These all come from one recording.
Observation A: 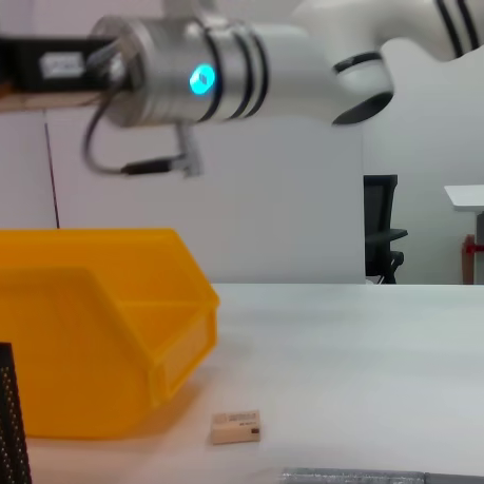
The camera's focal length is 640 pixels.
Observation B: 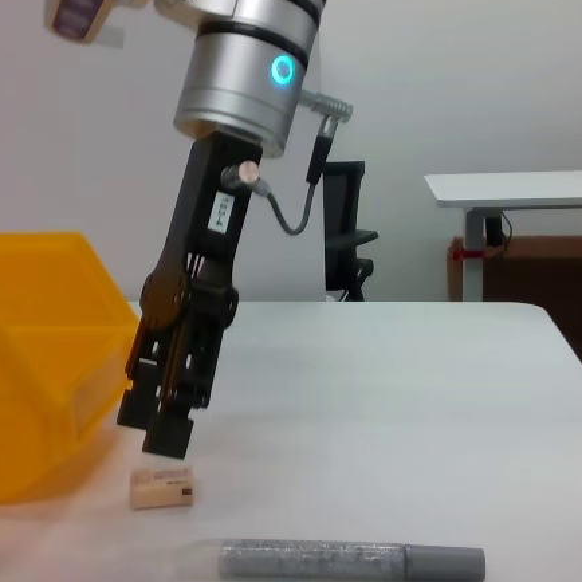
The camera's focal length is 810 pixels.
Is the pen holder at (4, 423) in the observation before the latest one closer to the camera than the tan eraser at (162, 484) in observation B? yep
